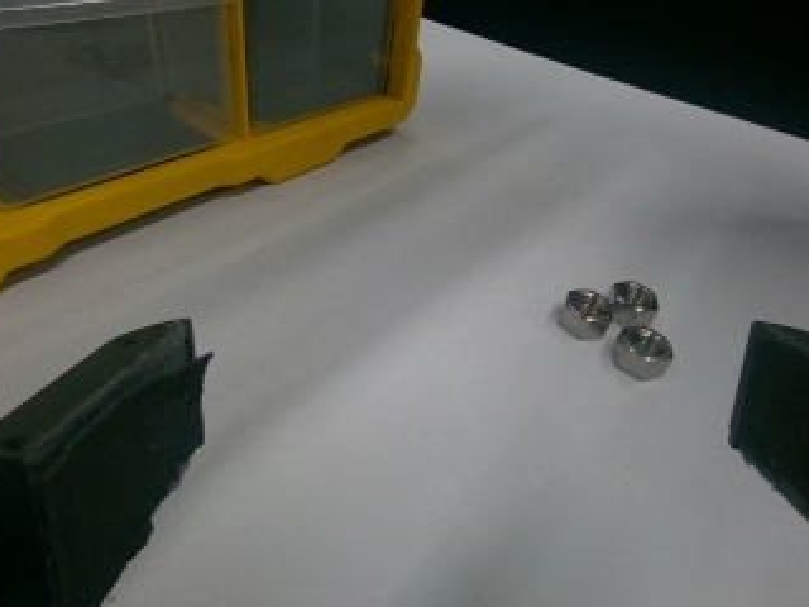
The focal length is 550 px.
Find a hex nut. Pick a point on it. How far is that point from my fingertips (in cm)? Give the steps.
Where the fingertips would meet: pixel (463, 340), depth: about 11.4 cm
Hex nut: pixel (635, 302), depth: about 24.8 cm
Ahead = object depth - fingertip depth = 24.8 - 11.4 = 13.4 cm
Right of the fingertips: about 8.9 cm
Down from the fingertips: about -0.8 cm
Total distance = sqrt(ahead^2 + right^2 + down^2) = sqrt(13.4^2 + 8.9^2 + (-0.8)^2) = 16.1 cm
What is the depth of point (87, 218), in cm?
23.1
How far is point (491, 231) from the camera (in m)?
0.303
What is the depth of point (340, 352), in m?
0.218
